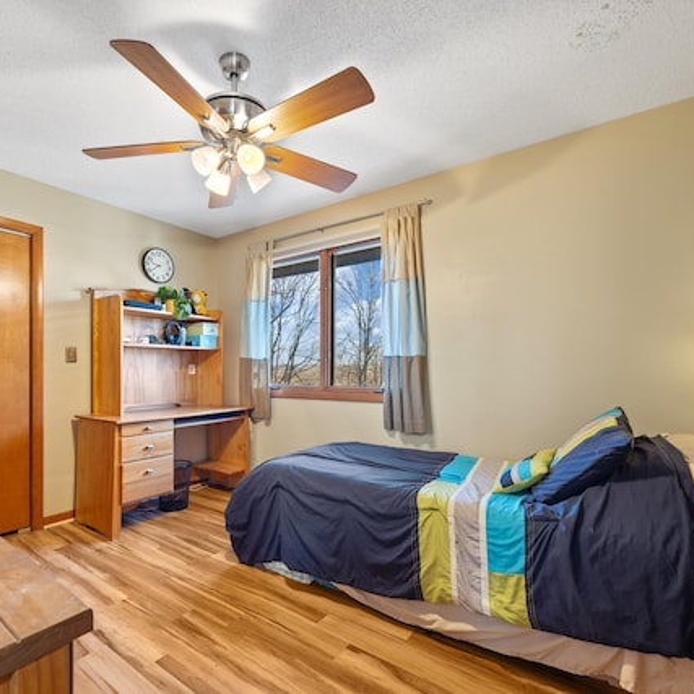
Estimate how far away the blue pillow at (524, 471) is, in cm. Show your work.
Opposite edges: (493, 488), (551, 463)
Actual size: about 27.6 cm
Size in the image = sqrt((551 - 493)^2 + (488 - 463)^2) = 63 px
Focal length: about 420 px
Depth = focal length * actual size / size in the image = 420 * 27.6 / 63 = 184.0 cm
